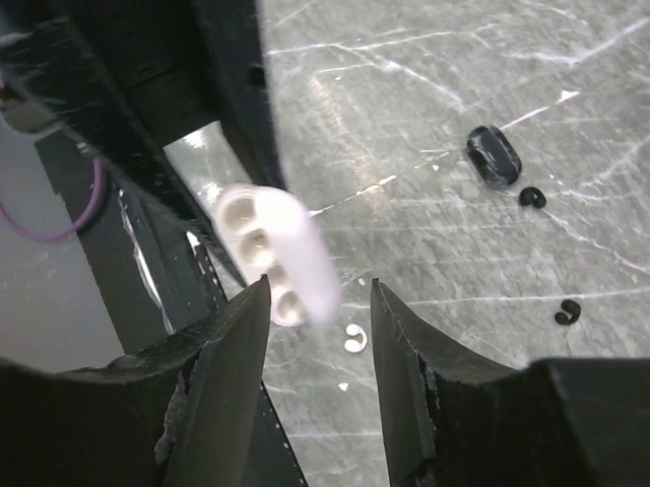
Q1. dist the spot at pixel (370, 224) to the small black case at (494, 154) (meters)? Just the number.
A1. 0.141

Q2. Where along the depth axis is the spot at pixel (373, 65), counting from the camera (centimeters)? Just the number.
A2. 43.2

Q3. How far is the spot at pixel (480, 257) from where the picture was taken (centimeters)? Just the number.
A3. 40.8

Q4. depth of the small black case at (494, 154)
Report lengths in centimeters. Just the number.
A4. 39.4

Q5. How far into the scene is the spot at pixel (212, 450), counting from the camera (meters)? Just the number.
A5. 0.084

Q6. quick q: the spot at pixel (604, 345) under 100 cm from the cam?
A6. yep

